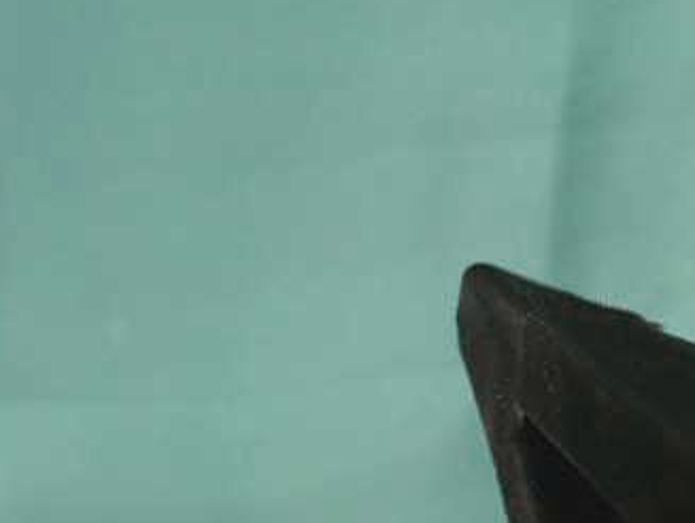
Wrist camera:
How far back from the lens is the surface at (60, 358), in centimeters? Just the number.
41.2
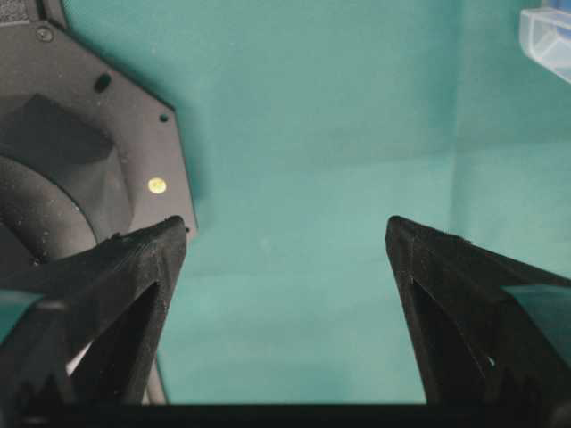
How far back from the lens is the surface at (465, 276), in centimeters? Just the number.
11.3
